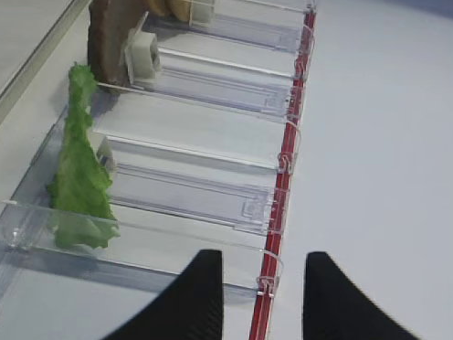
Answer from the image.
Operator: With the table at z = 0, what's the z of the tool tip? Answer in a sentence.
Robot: The drop is 0.170 m.
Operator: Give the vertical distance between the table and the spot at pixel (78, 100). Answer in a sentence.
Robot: It's 0.095 m up.
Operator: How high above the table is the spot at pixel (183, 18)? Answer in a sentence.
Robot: Its height is 0.017 m.
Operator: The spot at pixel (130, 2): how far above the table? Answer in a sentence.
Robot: Its height is 0.068 m.
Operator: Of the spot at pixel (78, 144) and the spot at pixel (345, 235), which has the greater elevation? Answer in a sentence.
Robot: The spot at pixel (78, 144) is higher.
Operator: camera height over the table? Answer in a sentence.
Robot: It's 0.283 m up.
